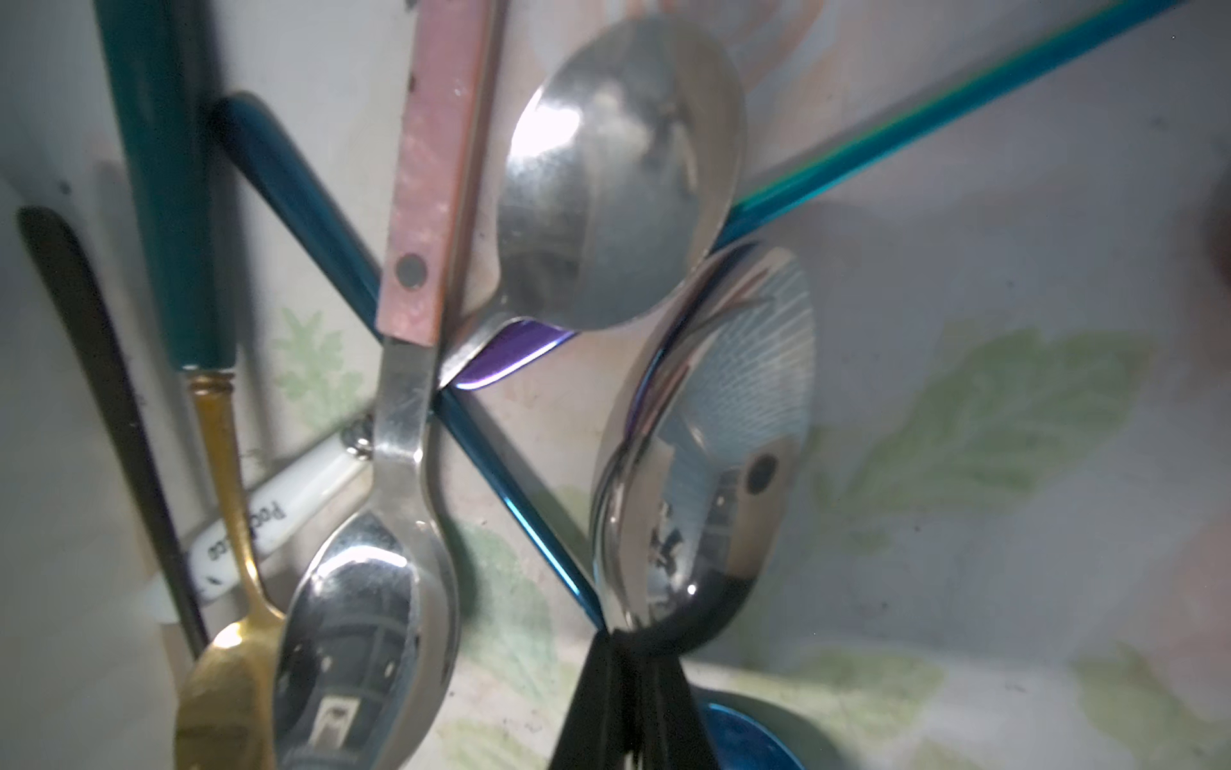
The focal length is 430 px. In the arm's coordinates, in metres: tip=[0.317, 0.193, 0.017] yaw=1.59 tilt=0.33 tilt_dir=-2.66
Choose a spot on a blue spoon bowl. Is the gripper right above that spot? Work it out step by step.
Blue spoon bowl: at (745, 733)
Going straight down, the gripper lands at: (626, 623)
Gap right in the image ≈ 0.028 m
Gap up in the image ≈ -0.020 m
Image right, in the arm's axes = (cos(yaw), sin(yaw)) = (cos(1.59), sin(1.59)) = (-0.019, 1.000)
Image up, in the arm's axes = (-sin(yaw), cos(yaw)) = (-1.000, -0.019)
Move = gap right · image right + gap up · image up = 0.028 · (-0.019, 1.000) + (-0.020) · (-1.000, -0.019) = (0.019, 0.028) m
New position = tip + move = (0.317, 0.193) + (0.019, 0.028) = (0.336, 0.221) m
Distance to move = √(0.019² + 0.028²) = 0.034 m
Lined up (within 0.02 m)? 0.034 ≥ 0.02, so no
